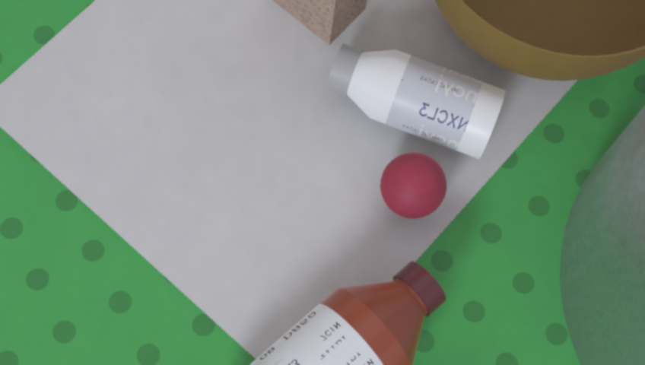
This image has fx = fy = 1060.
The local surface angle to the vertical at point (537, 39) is 90°.
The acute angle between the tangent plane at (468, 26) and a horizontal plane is 84°.
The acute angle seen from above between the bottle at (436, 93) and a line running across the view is 21°.
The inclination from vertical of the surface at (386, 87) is 61°.
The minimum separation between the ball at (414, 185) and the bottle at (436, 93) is 1.2cm.
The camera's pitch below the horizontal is 70°.
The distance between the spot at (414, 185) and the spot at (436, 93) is 5.9cm.
